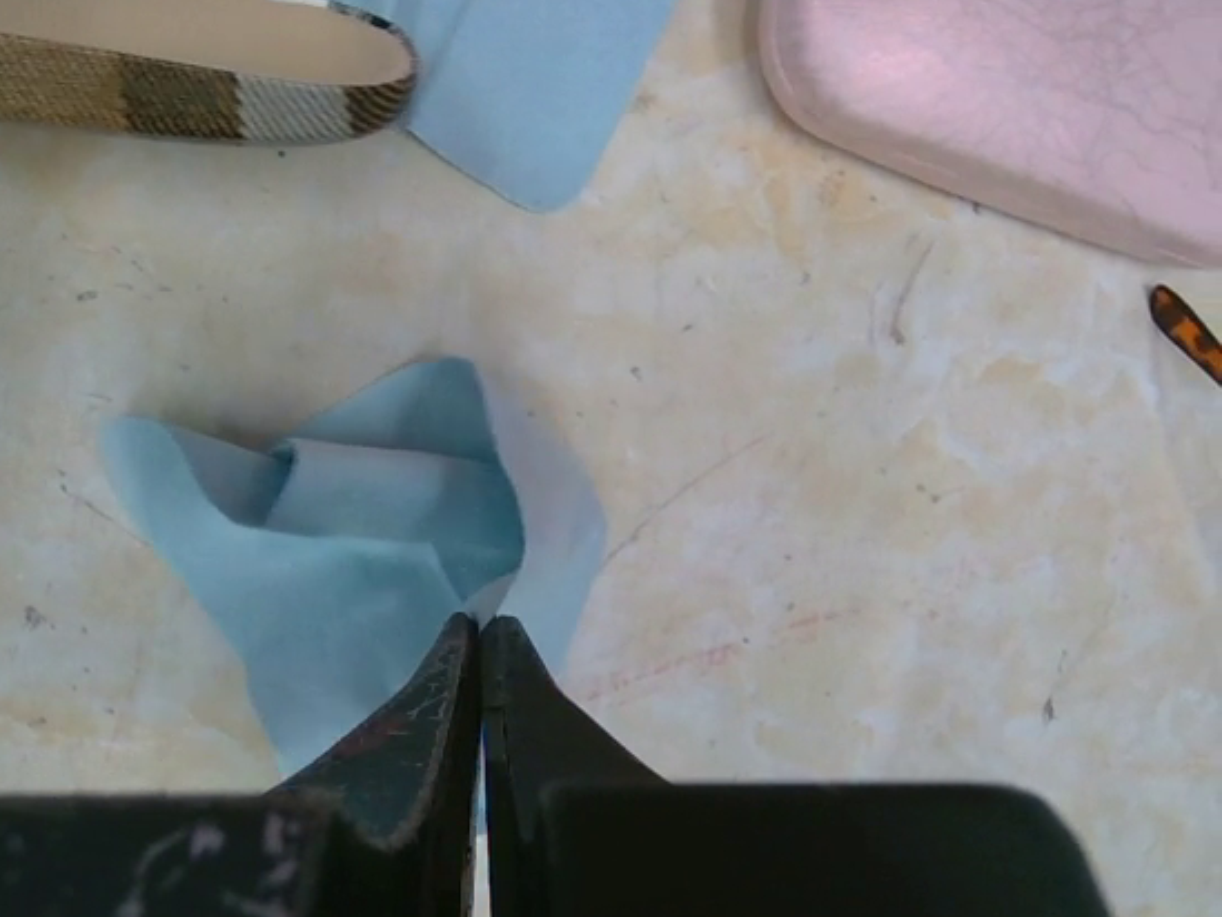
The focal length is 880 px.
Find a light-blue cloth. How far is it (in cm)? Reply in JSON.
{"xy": [417, 504], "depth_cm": 18.3}
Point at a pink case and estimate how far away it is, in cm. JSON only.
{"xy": [1047, 94], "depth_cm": 18.6}
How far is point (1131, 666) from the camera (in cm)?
25.4
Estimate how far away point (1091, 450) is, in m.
0.242
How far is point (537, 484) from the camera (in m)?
0.193
